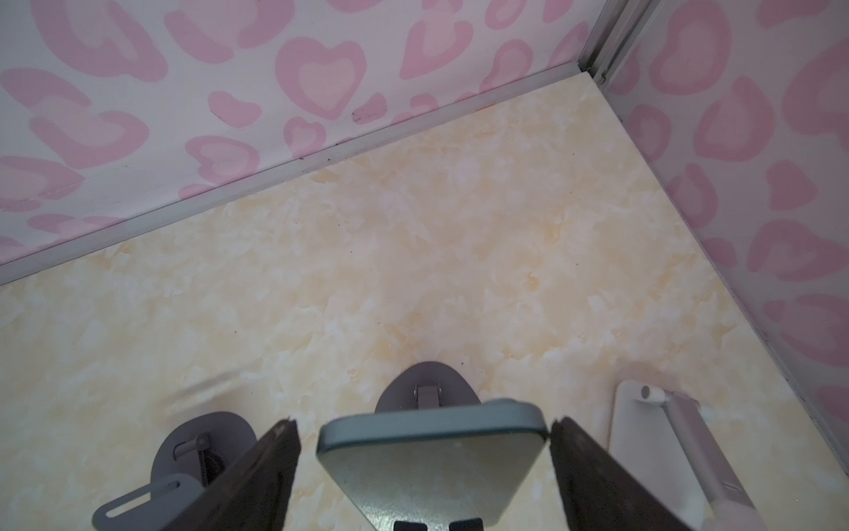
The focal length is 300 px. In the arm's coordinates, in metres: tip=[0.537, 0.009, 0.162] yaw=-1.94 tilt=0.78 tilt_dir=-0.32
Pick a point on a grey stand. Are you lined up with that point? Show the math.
Grey stand: pixel (429, 386)
Spot straight below the gripper: (418, 437)
Offset right in the picture ≈ 0.002 m
Offset up in the picture ≈ 0.007 m
Picture right, in the arm's axes = (cos(yaw), sin(yaw)) = (cos(-1.94), sin(-1.94)) = (-0.361, -0.933)
Picture up, in the arm's axes = (-sin(yaw), cos(yaw)) = (0.933, -0.361)
Move = offset right × picture right + offset up × picture up = 0.002 × (-0.361, -0.933) + 0.007 × (0.933, -0.361) = (0.006, -0.004) m
Goal = tip + move = (0.537, 0.009) + (0.006, -0.004) = (0.543, 0.005) m
Distance to move = √(0.006² + (-0.004)²) = 0.007 m
Lined up (within 0.02 m)? 0.007 < 0.02, so yes
